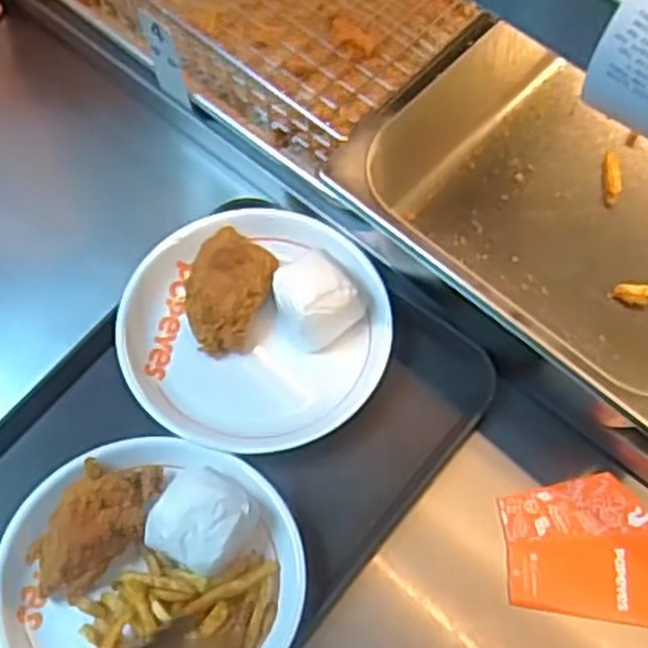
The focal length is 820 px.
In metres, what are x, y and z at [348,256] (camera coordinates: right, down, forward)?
(0.021, -0.053, 0.704)

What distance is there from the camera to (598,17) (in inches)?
14.16

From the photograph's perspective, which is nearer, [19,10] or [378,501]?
[378,501]

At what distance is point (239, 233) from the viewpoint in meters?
0.72

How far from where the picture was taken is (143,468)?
2.022 feet

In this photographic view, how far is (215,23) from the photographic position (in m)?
0.82

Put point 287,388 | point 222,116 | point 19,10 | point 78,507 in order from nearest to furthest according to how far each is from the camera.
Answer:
point 78,507
point 287,388
point 222,116
point 19,10

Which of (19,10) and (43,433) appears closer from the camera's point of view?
(43,433)

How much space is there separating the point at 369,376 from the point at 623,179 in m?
0.28

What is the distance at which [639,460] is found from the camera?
0.65 meters

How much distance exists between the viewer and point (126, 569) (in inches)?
23.24

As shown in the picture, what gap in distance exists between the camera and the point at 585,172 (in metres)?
0.74

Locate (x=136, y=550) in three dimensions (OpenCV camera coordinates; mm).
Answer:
(-141, 170, 595)

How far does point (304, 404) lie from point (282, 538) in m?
0.11

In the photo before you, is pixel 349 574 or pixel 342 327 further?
pixel 342 327

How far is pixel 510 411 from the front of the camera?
27.27 inches

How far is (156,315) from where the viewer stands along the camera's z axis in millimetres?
700

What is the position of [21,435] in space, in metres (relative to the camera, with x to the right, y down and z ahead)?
(-0.249, 0.093, 0.669)

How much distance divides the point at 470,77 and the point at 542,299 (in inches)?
8.87

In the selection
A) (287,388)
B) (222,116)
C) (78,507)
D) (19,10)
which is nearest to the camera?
(78,507)

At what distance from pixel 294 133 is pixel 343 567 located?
1.195 feet

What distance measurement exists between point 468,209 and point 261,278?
0.19 meters

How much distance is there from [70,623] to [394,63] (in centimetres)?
55.8
